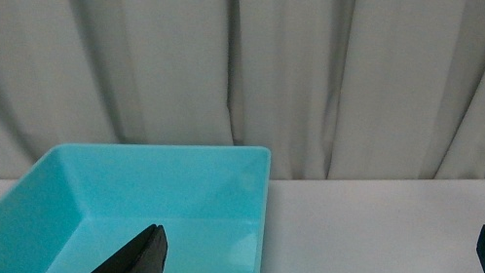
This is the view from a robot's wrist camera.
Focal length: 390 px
gap between jaw tips and the turquoise plastic bin seen at 88,196, in metres?
0.43 m
